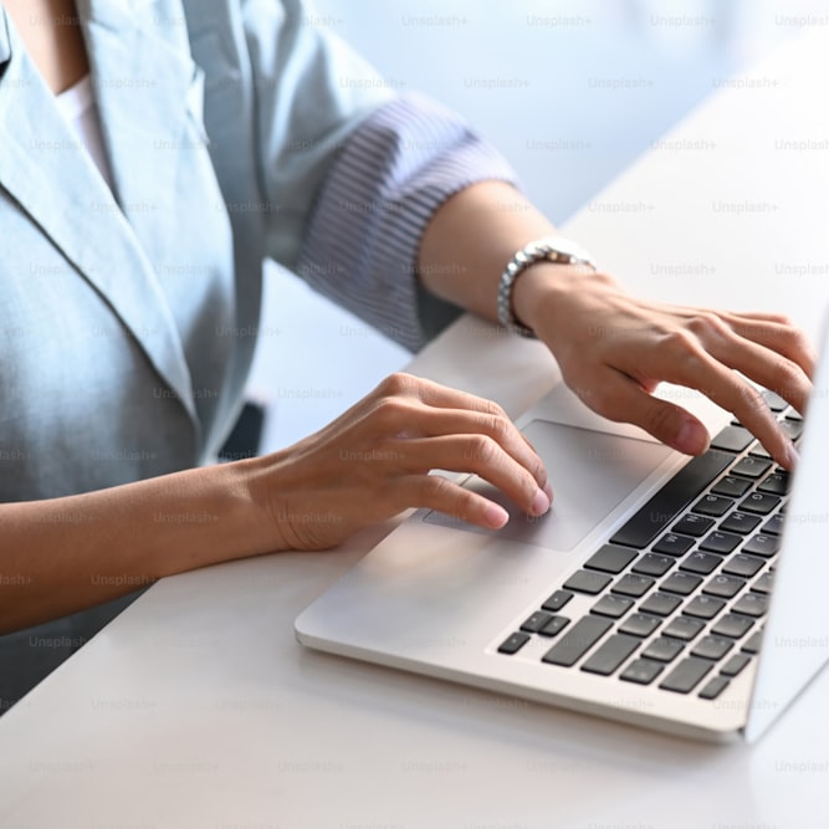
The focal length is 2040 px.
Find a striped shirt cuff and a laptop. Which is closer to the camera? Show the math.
Striped shirt cuff: at (392, 215), depth ≈ 132.1 cm
Laptop: at (736, 522), depth ≈ 102.2 cm
Comparison: 102.2 < 132.1
Closer to the camera: laptop
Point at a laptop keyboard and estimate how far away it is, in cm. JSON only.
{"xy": [677, 576], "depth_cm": 98.3}
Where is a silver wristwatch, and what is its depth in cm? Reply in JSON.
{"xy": [526, 261], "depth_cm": 122.8}
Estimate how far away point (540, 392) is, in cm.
117.1
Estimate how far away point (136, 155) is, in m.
1.271
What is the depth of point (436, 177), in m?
1.325
